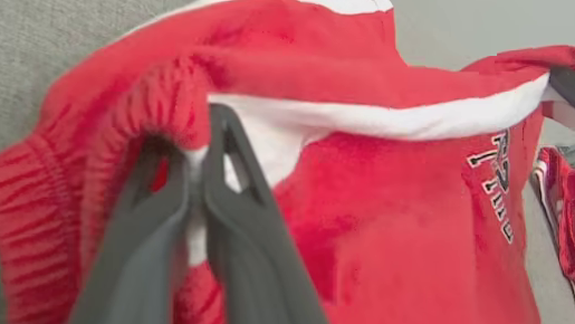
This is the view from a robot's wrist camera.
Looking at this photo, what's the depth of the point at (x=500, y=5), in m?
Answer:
0.873 meters.
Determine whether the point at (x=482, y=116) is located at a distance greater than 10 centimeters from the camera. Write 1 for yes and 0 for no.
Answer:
1
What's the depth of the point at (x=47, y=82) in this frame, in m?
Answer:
0.158 meters.
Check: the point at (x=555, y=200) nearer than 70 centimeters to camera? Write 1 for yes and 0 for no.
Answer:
1
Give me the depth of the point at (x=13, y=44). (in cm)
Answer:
15.3 centimeters.
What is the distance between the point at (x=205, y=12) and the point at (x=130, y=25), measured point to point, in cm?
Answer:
3.0 centimeters.
